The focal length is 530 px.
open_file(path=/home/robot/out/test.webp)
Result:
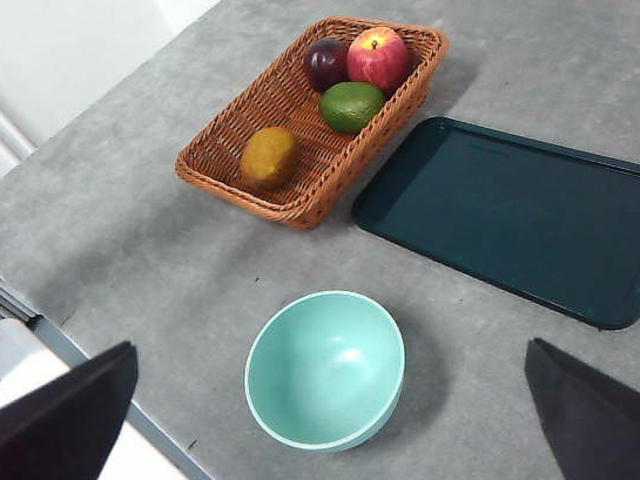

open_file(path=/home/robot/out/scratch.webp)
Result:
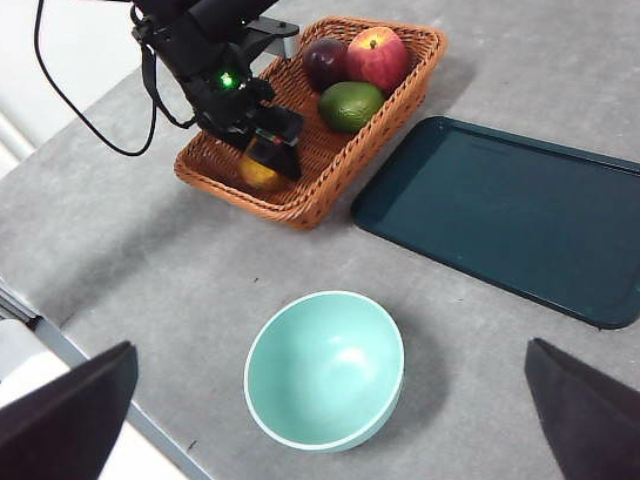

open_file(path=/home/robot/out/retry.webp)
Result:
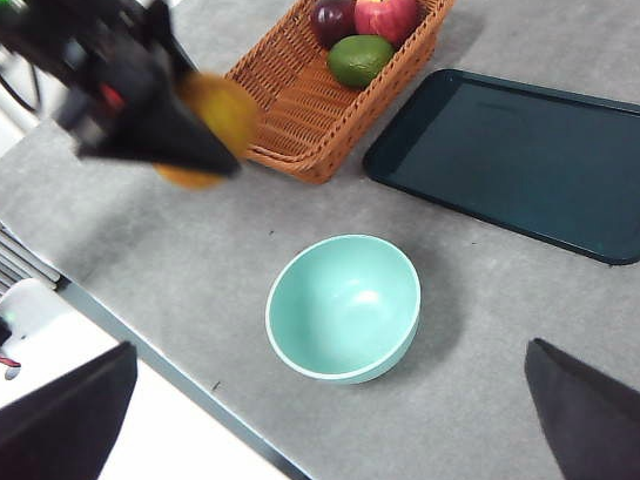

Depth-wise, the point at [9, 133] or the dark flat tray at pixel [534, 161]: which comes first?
dark flat tray at pixel [534, 161]
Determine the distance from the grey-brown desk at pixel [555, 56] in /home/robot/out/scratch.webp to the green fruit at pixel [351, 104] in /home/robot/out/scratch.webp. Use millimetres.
240
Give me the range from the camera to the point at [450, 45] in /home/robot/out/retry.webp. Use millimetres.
604
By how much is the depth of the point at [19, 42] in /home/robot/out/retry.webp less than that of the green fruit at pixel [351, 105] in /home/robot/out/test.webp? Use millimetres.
264
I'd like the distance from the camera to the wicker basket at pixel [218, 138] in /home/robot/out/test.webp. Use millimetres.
598
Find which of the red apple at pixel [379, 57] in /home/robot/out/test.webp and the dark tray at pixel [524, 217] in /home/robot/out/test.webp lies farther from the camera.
red apple
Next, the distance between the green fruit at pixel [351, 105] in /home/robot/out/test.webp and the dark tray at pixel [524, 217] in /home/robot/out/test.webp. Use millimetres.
208
